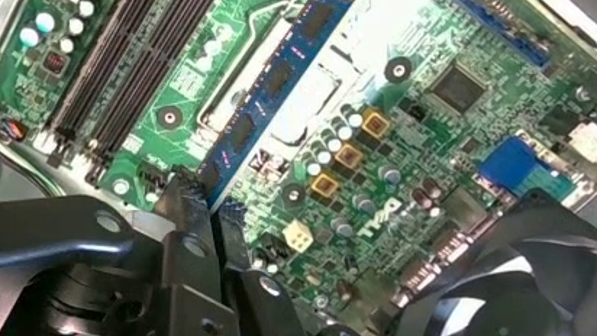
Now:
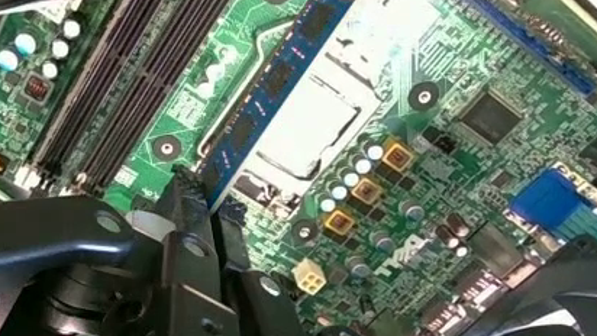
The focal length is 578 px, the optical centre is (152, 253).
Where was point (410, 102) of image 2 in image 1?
[386, 75]
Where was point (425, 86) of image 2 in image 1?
[399, 60]
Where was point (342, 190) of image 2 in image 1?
[327, 155]
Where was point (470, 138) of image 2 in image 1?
[440, 108]
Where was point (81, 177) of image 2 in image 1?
[93, 143]
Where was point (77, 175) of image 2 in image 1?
[89, 142]
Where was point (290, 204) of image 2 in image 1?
[280, 169]
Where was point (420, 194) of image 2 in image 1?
[398, 160]
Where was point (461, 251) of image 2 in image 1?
[434, 211]
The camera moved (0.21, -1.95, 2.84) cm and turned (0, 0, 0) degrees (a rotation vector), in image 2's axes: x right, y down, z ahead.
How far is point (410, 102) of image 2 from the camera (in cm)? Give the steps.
In image 1: (386, 75)
Lens distortion: small
Without the rotation = (386, 75) rotated by (0, 0, 0) degrees = (386, 75)
Parallax in y = 75 - 102 = -27 px
Pixels from centre = 75 - 253 = -178 px
Depth = (focal length * move down - pixels from centre * move ahead) / parallax = (578 * (-1.95) - (-178) * 2.84) / (-27) = (-1127.1 - (-505.52)) / (-27) = -621.58 / (-27) = 23.0 cm
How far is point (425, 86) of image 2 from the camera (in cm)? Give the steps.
In image 1: (399, 60)
Lens distortion: small
Without the rotation = (399, 60) rotated by (0, 0, 0) degrees = (399, 60)
Parallax in x = 399 - 425 = -26 px
Pixels from centre = 399 - 152 = 247 px
Depth = (focal length * move right - pixels from centre * move ahead) / parallax = (578 * 0.21 - 247 * 2.84) / (-26) = (121.38 - 701.48) / (-26) = -580.1 / (-26) = 22.3 cm
